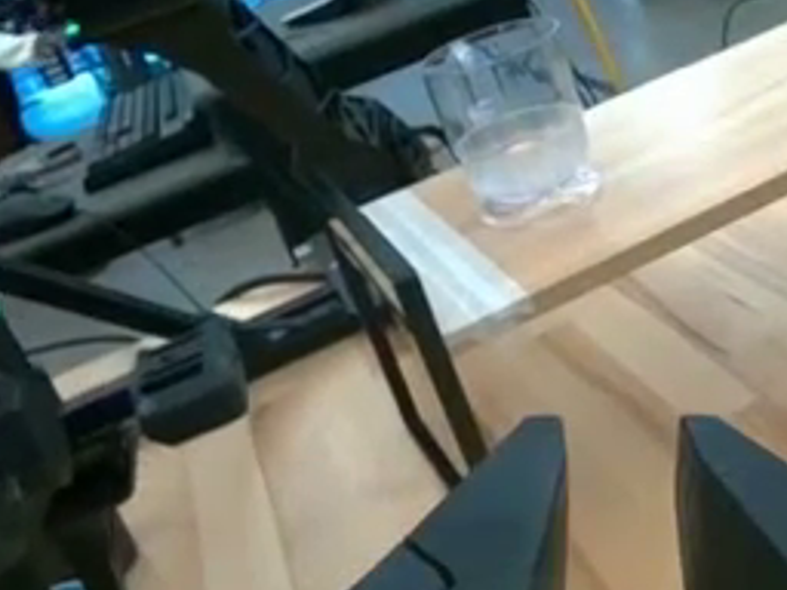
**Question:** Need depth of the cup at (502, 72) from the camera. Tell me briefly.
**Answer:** Along the camera's viewing axis, the cup at (502, 72) is 48.3 centimetres out.

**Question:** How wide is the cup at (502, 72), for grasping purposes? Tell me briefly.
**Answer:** The cup at (502, 72) measures 6.5 centimetres across.

